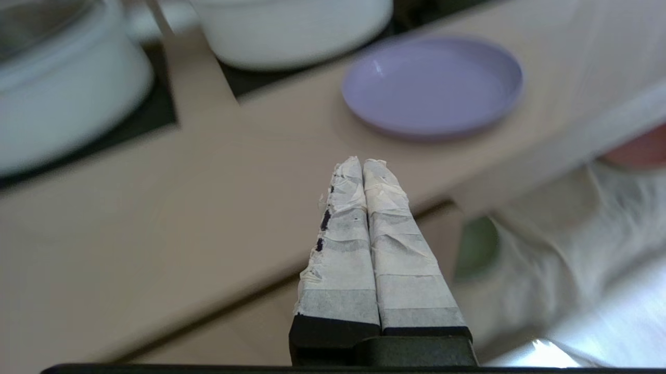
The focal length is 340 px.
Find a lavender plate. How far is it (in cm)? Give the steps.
Pixel: (431, 87)
Endpoints: (343, 96), (522, 80)
Size in the image = √((522 - 343)² + (96 - 80)²) = 180 px
True size ≈ 19.4 cm
Depth = focal length × true size / size in the image = 340 × 19.4 / 180 = 36.6 cm
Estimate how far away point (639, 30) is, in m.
0.44
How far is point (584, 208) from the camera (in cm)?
75.1
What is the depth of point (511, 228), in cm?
75.8
